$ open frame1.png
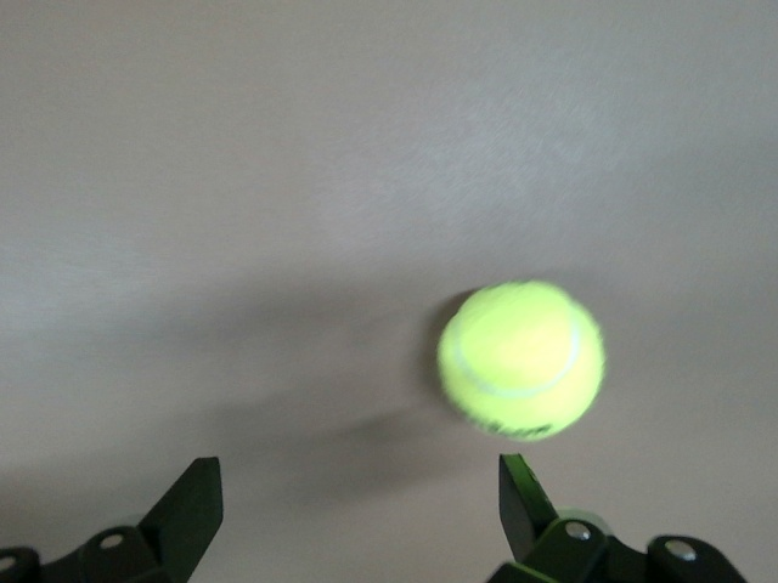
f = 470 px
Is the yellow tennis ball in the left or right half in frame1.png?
right
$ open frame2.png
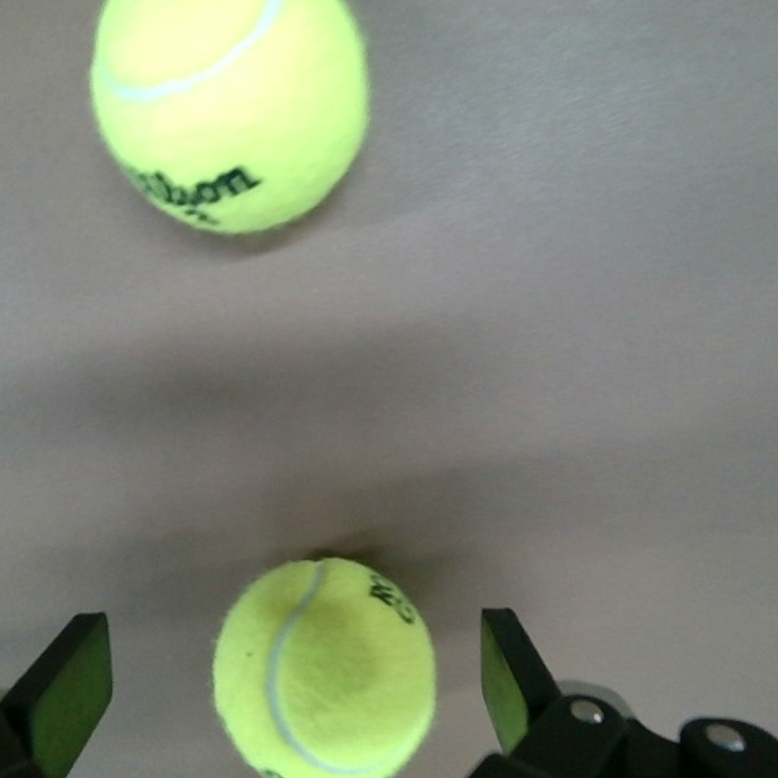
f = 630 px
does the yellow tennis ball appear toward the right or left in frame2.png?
left
